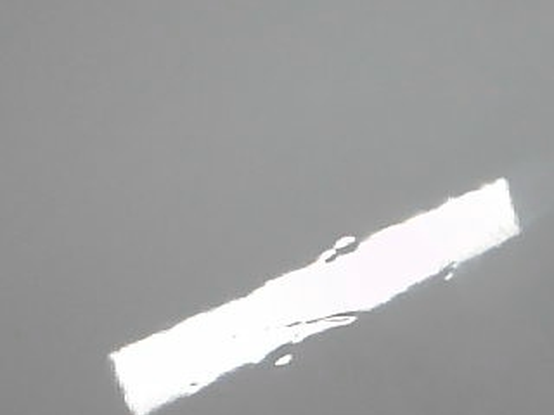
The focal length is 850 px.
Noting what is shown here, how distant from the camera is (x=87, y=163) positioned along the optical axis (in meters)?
0.362

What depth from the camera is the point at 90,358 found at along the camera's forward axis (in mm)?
315

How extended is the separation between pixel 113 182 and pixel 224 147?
0.048 m

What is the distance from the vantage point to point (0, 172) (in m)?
0.358

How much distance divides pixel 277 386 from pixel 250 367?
0.013m

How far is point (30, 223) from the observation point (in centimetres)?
34.6

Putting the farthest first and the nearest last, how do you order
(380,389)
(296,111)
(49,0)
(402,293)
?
(49,0) → (296,111) → (402,293) → (380,389)

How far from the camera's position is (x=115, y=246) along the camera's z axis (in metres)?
0.341

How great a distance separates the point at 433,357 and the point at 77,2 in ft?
0.760

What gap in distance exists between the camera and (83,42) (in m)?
0.398

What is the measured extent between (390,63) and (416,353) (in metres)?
0.148

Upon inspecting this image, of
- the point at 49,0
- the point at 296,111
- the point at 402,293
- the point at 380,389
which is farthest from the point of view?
the point at 49,0

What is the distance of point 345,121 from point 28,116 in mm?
133

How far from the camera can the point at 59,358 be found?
1.033 ft

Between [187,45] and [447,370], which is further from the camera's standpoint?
[187,45]

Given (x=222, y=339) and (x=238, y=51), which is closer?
(x=222, y=339)

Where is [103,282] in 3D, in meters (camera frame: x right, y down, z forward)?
(-0.065, 0.029, 0.332)

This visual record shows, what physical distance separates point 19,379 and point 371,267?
135mm

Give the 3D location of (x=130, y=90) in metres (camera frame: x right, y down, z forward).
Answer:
(-0.063, -0.050, 0.384)

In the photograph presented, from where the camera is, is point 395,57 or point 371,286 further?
point 395,57

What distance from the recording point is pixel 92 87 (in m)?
0.385

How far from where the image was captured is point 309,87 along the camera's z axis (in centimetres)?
39.0

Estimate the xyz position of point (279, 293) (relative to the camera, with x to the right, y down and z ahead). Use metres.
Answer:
(0.001, 0.033, 0.331)
